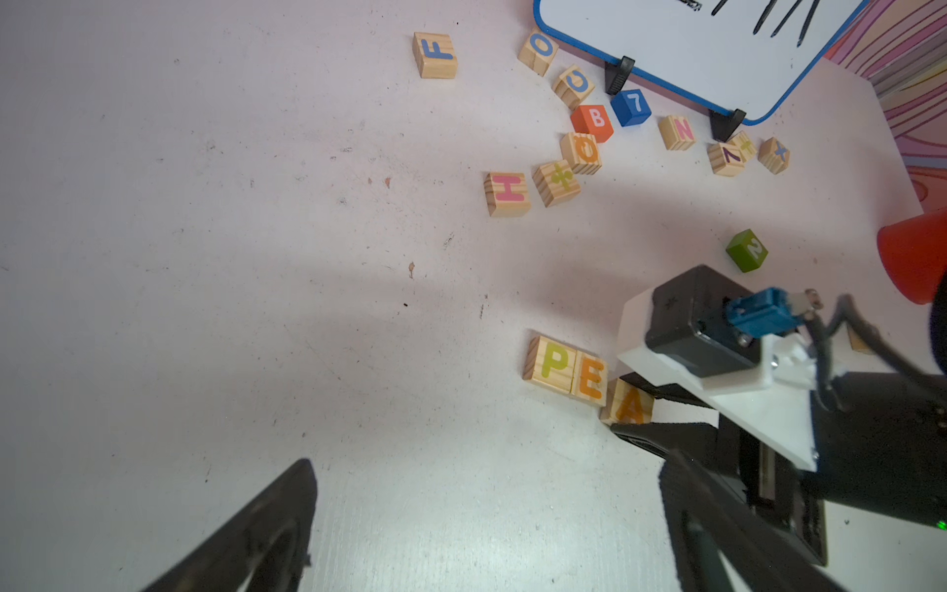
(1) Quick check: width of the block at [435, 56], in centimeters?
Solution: Roughly 3.3 cm.
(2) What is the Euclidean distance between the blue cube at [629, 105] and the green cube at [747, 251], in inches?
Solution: Around 7.0 in.
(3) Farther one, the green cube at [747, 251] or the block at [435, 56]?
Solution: The farther one is the green cube.
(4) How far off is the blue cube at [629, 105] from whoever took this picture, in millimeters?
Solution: Around 325 mm.
